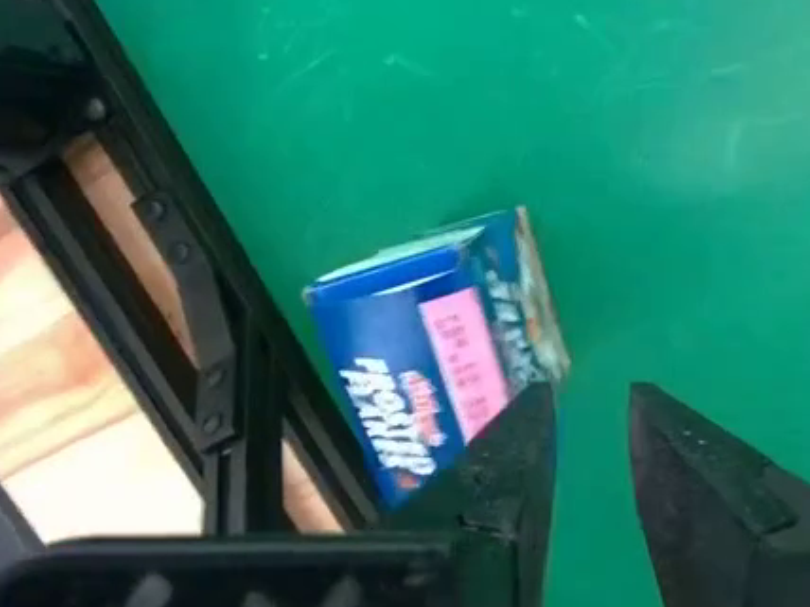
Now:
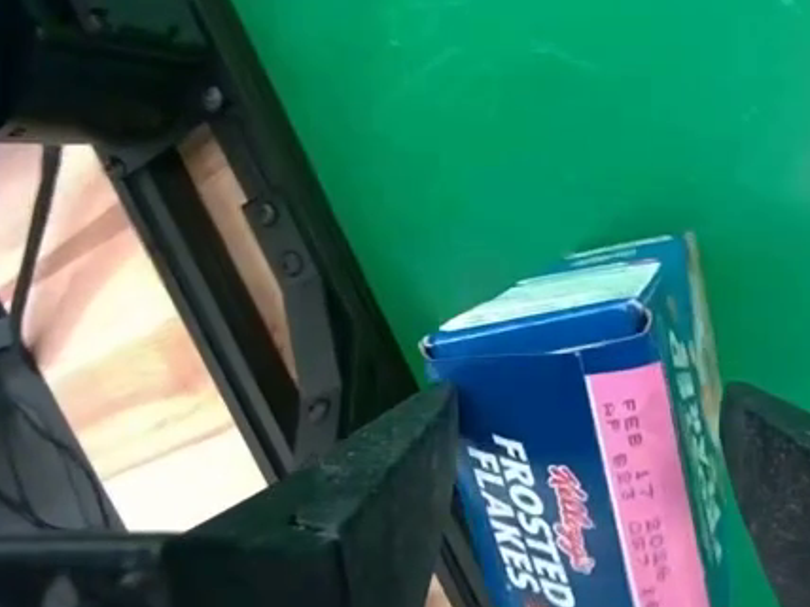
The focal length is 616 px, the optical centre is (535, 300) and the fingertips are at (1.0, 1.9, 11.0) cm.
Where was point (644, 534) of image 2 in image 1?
[475, 408]
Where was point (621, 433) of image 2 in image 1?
[451, 340]
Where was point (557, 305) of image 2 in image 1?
[401, 255]
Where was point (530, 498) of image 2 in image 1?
[390, 399]
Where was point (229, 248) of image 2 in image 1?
[120, 245]
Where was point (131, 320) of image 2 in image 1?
[21, 321]
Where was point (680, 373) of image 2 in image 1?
[500, 302]
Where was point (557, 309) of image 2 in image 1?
[400, 257]
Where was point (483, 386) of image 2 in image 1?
[347, 321]
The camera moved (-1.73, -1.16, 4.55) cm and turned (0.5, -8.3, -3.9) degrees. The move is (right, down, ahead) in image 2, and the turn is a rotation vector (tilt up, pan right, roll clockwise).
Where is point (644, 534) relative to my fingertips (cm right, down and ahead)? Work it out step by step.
Same point in image 1: (475, 408)
Lens distortion: small
With the camera's turn undone = (475, 408) rotated by (-0.5, 8.3, 3.9) degrees = (557, 412)
Disparity in y = 412 - 534 = -122 px
Pixels from centre = 412 - 300 = 112 px
Depth = (focal length * move down - pixels from centre * move ahead) / disparity = (616 * (-1.16) - 112 * 4.55) / (-122) = (-714.56 - 509.6) / (-122) = -1224.16 / (-122) = 10.0 cm
Right of the camera = (x - centre x) * depth / focal length = (644 - 535) * 10.0 / 616 = 1.8 cm
Down from the camera = (y - centre y) * depth / focal length = (534 - 300) * 10.0 / 616 = 3.8 cm
Offset = (right, down, depth) - fingertips = (1.8, 3.8, 10.0) - (1.0, 1.9, 11.0) = (0.8, 1.9, -1.0) cm
If I closed now, would that point be between the fingertips? maybe
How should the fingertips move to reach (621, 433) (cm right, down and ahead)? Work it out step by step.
Same point in image 1: (451, 340)
Lens distortion: small
With the camera's turn undone = (451, 340) rotated by (-0.5, 8.3, 3.9) degrees = (538, 342)
Disparity in y = 342 - 433 = -91 px
Pixels from centre = 342 - 300 = 42 px
Depth = (focal length * move down - pixels from centre * move ahead) / disparity = (616 * (-1.16) - 42 * 4.55) / (-91) = (-714.56 - 191.1) / (-91) = -905.66 / (-91) = 10.0 cm
Right of the camera = (x - centre x) * depth / focal length = (621 - 535) * 10.0 / 616 = 1.4 cm
Down from the camera = (y - centre y) * depth / focal length = (433 - 300) * 10.0 / 616 = 2.2 cm
Offset = (right, down, depth) - fingertips = (1.4, 2.2, 10.0) - (1.0, 1.9, 11.0) = (0.4, 0.3, -1.0) cm
If I closed now, would that point be between the fingertips? yes
